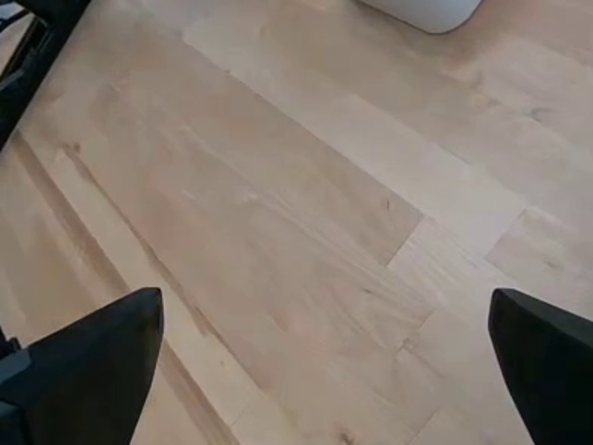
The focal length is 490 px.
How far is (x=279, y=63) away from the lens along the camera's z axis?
0.456m

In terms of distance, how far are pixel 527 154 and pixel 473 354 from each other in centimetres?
13.8

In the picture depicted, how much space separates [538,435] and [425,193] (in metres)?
0.282

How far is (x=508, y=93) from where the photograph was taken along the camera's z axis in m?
0.346

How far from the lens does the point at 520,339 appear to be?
9.4cm

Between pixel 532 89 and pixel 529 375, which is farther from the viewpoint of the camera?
pixel 532 89

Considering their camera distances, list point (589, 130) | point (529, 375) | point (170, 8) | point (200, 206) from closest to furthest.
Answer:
point (529, 375) → point (589, 130) → point (200, 206) → point (170, 8)

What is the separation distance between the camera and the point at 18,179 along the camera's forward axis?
64.2 centimetres

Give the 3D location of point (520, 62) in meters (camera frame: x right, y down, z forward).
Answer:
(0.157, -0.113, 0.346)

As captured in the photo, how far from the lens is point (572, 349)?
0.080 metres

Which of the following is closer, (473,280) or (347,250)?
(473,280)

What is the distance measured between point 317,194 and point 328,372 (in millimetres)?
141

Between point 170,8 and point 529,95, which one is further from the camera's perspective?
point 170,8

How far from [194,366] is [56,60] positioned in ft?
1.590

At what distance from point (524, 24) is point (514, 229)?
14.9 cm

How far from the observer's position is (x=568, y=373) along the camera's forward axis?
0.267 ft

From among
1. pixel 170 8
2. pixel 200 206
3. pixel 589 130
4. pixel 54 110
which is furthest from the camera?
pixel 54 110

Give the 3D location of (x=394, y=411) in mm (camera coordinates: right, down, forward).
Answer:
(67, 131, 338)

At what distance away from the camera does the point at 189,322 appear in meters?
0.445

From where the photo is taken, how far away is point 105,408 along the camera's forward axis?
7.8 centimetres

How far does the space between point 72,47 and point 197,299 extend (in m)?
0.424

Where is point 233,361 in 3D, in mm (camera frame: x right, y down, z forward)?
(-54, 118, 412)

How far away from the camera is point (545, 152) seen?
32.5 cm
